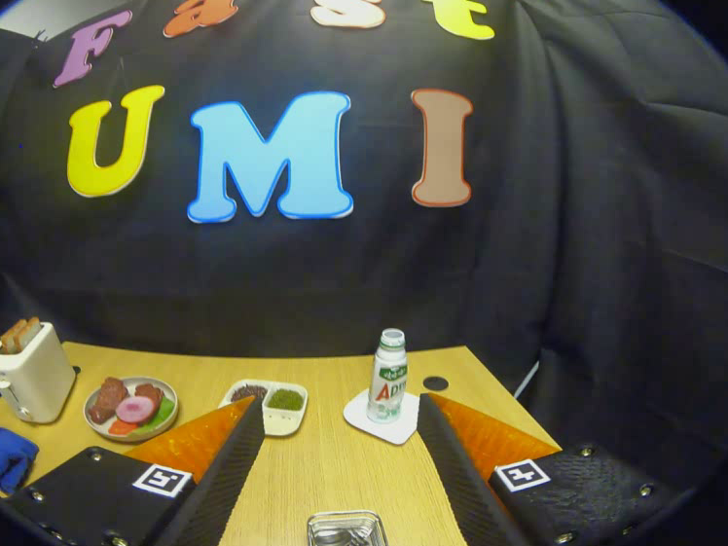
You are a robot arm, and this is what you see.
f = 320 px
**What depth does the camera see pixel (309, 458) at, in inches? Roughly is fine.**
16

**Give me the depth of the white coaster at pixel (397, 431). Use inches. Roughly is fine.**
18

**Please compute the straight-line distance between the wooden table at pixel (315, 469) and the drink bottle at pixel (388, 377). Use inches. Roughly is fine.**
8

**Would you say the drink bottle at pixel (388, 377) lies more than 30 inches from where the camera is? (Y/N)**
N.

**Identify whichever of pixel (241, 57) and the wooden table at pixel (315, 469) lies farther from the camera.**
pixel (241, 57)

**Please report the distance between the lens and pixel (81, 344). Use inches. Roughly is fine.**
24

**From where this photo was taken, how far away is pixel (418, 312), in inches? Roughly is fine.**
29

